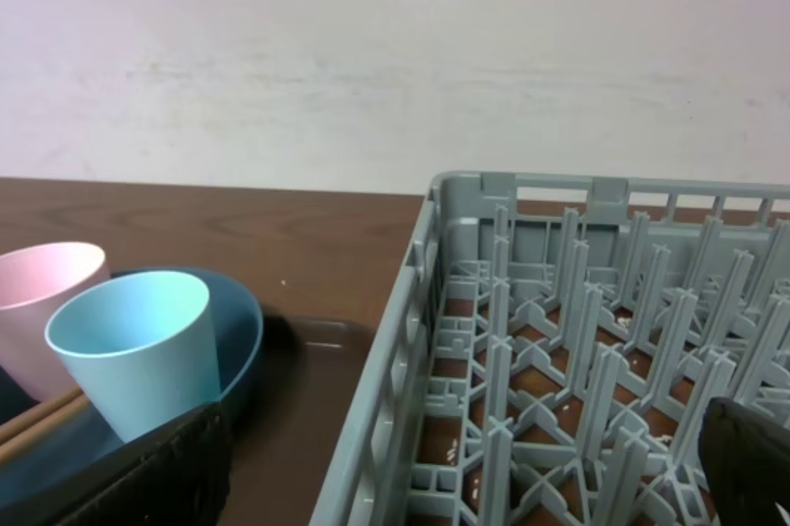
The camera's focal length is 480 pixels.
Question: Is the brown serving tray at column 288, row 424 positioned to the left or right of the gripper in this frame? Tell me briefly.
Answer: The brown serving tray? left.

Question: How far are the gripper fingertips from the light blue cup? Roughly is fine. Answer in a sentence.
Answer: I estimate 11 in.

Question: distance from fingertips to the blue plate at column 83, row 439? Roughly is fine. Tell me briefly.
Answer: Around 12 in, I'd say.

Question: Given the gripper's current pointing direction, how far ahead of the fingertips is the brown serving tray? Roughly is fine. Tell me briefly.
Answer: Approx. 6 in.

